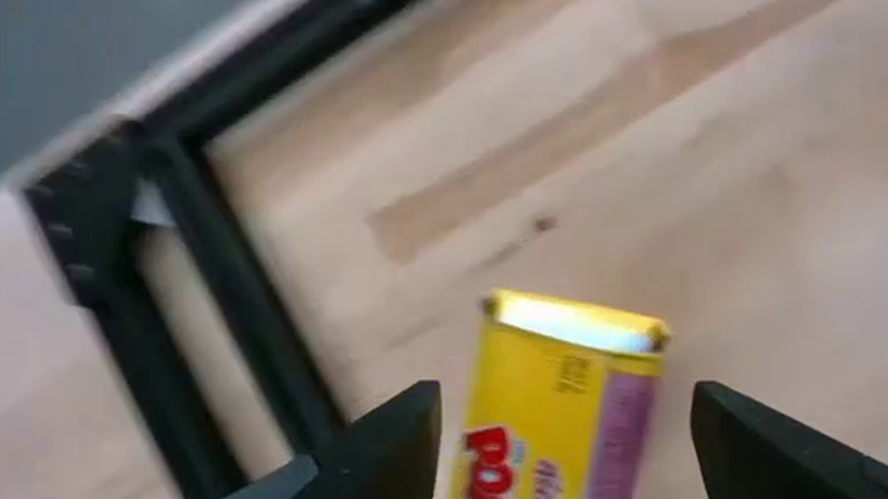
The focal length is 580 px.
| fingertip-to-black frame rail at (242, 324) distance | 185 mm |
